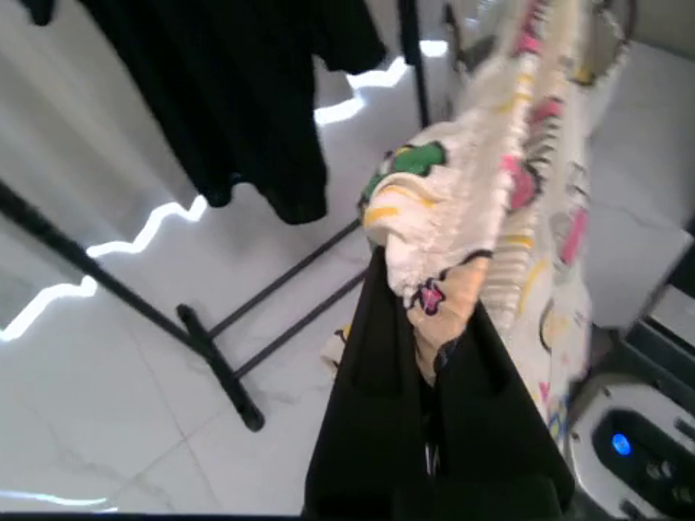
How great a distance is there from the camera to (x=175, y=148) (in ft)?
2.91

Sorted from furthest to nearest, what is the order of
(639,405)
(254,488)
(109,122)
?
(109,122) → (254,488) → (639,405)

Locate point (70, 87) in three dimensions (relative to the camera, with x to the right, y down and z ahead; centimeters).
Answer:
(-68.3, -42.8, 118.1)

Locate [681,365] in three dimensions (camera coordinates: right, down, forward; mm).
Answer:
(366, 115, 495)

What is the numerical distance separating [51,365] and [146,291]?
289 millimetres

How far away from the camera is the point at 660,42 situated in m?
1.41

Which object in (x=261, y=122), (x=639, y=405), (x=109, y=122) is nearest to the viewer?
(x=639, y=405)

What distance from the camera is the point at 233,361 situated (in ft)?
3.71

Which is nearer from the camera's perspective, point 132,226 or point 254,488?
point 254,488

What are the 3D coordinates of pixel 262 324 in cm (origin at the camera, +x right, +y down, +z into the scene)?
(-20.8, 15.9, 116.7)

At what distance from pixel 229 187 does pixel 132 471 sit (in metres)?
0.66

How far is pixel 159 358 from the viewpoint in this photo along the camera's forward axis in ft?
3.83

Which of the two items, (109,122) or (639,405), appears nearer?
(639,405)

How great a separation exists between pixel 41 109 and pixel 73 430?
778 mm

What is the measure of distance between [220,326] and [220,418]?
0.750 ft

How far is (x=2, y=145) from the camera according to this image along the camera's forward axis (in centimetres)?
117.4

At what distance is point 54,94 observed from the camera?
1.17m

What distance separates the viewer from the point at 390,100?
151.3cm

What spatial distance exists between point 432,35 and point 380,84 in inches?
12.12

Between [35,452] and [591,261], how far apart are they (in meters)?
1.37

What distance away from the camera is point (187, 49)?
0.69 m

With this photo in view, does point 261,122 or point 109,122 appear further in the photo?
point 109,122

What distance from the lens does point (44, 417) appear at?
1.14 metres
